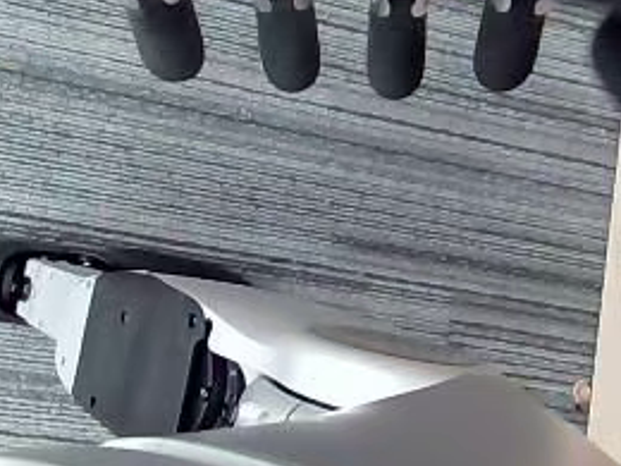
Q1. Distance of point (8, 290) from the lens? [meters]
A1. 0.460 meters

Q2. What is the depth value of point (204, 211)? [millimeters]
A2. 512 millimeters

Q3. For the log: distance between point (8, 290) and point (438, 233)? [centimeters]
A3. 28.9 centimeters

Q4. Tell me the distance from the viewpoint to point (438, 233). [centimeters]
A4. 53.3 centimeters

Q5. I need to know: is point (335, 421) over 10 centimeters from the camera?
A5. Yes

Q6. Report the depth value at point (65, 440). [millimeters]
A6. 492 millimeters

